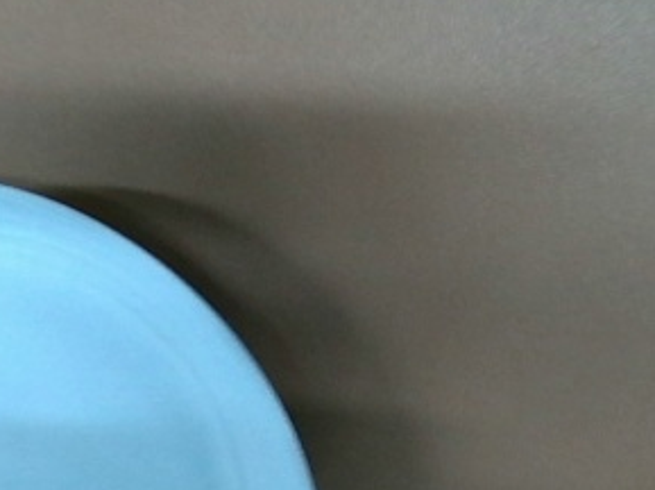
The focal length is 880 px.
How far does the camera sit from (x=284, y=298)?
0.235m

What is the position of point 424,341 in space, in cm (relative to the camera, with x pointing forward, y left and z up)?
(23.2, -2.5, -2.5)

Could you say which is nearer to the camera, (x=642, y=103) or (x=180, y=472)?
(x=642, y=103)

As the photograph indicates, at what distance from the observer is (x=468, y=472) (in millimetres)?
238

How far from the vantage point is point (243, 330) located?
238mm

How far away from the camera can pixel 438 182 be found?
0.224m

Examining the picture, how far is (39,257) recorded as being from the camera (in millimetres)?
236

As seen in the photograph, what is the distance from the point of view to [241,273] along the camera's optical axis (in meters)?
0.235

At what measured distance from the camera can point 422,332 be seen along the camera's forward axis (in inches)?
9.12

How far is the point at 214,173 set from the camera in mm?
231

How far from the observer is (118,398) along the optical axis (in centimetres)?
24.3

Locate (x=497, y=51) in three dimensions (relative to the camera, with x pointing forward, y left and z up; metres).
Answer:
(0.216, -0.040, 0.046)

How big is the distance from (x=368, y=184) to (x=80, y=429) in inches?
4.28

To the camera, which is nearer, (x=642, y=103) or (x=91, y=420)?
(x=642, y=103)

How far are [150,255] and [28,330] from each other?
0.043 meters

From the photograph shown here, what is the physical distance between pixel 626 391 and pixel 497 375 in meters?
0.032

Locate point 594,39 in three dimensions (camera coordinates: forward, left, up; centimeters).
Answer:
(21.3, -6.1, 4.7)

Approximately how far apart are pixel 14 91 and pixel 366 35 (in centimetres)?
9.5

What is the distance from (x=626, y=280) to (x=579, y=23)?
0.062 metres
